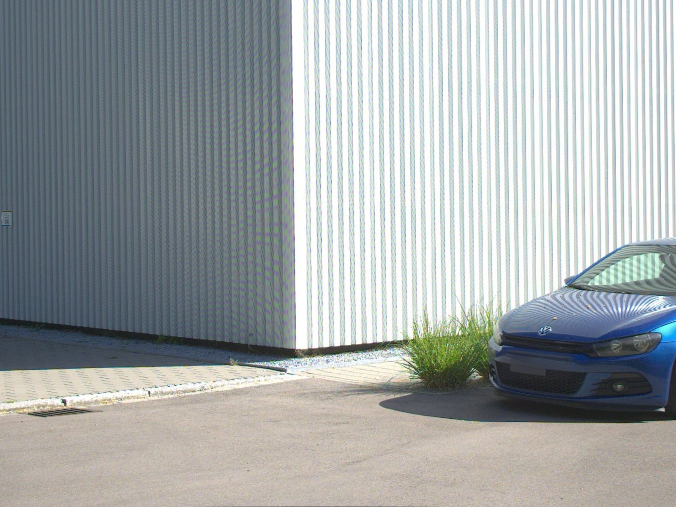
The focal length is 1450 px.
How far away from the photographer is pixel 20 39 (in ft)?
63.4

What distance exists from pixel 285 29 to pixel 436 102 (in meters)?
1.98

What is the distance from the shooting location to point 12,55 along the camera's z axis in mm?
19504

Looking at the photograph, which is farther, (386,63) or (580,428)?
(386,63)

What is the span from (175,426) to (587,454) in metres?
3.15

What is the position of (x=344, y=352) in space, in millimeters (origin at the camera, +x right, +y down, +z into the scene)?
(67, 1029, 15109)

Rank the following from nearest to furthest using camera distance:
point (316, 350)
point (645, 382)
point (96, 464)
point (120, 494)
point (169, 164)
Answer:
point (120, 494) < point (96, 464) < point (645, 382) < point (316, 350) < point (169, 164)

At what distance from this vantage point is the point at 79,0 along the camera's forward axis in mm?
18137

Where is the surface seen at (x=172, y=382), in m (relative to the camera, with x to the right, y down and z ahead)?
(-1.57, 1.22, 13.72)

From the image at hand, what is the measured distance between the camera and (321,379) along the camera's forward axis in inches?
552

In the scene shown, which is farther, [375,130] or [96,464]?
[375,130]

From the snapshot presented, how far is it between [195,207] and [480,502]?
8.78 meters

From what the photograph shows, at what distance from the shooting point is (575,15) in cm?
1742

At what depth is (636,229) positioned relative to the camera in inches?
713

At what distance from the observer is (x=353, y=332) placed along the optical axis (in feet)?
49.8

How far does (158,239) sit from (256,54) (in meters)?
2.75

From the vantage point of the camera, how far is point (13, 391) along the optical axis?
13207mm

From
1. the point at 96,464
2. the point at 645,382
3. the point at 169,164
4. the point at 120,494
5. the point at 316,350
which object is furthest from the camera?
the point at 169,164

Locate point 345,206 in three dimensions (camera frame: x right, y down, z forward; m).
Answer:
(0.08, -0.48, 15.09)

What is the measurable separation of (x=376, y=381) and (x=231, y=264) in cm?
270

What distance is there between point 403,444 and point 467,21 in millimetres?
7209

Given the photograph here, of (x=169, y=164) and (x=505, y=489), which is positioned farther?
(x=169, y=164)

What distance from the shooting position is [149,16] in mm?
16827
